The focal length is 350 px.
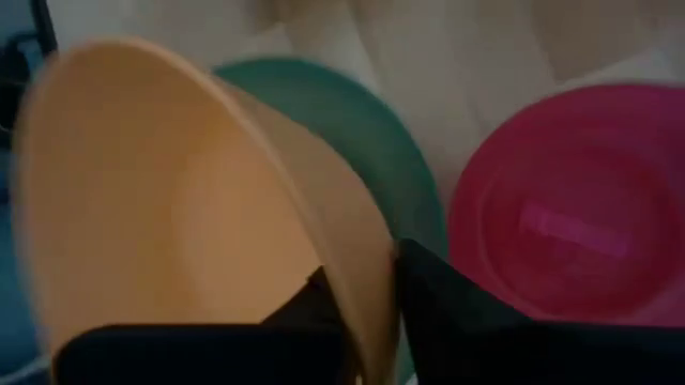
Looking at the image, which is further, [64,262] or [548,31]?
[548,31]

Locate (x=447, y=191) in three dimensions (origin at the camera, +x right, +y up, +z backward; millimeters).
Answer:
(59, 1, -196)

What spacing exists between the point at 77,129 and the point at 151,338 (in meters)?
0.11

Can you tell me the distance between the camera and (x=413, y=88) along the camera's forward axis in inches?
7.98

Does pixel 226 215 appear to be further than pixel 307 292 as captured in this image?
Yes

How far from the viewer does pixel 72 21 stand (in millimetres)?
302

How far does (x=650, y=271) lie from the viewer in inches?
6.30

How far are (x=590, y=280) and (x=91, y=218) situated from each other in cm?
22.4

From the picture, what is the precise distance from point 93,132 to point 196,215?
4.7cm

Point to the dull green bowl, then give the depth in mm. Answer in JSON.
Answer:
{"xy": [364, 139], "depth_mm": 202}

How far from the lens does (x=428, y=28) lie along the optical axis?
0.657ft

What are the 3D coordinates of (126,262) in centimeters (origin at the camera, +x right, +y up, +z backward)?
(-8.8, -2.8, -14.0)

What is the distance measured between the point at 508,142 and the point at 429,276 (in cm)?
13.4

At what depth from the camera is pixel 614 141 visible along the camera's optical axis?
16.5cm

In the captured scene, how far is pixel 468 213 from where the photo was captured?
0.19 meters

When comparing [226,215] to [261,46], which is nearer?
[226,215]

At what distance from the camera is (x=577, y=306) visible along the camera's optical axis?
0.17 meters

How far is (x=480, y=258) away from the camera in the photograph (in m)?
0.19
